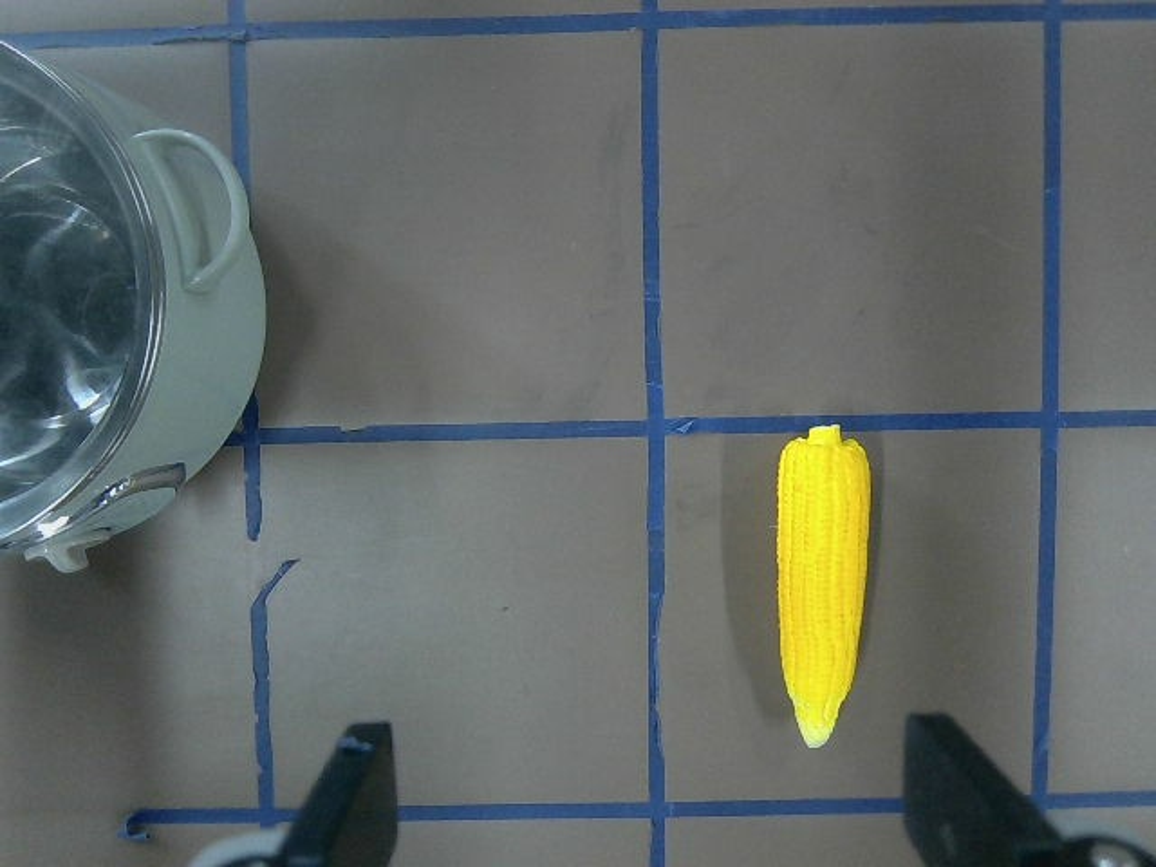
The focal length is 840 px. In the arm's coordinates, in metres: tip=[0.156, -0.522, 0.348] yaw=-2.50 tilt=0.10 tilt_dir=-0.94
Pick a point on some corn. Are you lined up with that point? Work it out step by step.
Corn: at (824, 474)
Where the gripper would land: (607, 529)
Offset right in the picture: about 0.119 m
Offset up in the picture: about 0.032 m
Picture right, in the arm's axes = (cos(yaw), sin(yaw)) = (cos(-2.50), sin(-2.50)) = (-0.801, -0.598)
Picture up, in the arm's axes = (-sin(yaw), cos(yaw)) = (0.598, -0.801)
Move = offset right * picture right + offset up * picture up = 0.119 * (-0.801, -0.598) + 0.032 * (0.598, -0.801) = (-0.076, -0.097) m
New position = tip + move = (0.156, -0.522) + (-0.076, -0.097) = (0.080, -0.619) m
Distance to move = sqrt((-0.076)^2 + (-0.097)^2) = 0.123 m
Lined up (within 0.02 m)? 0.123 >= 0.02, so no
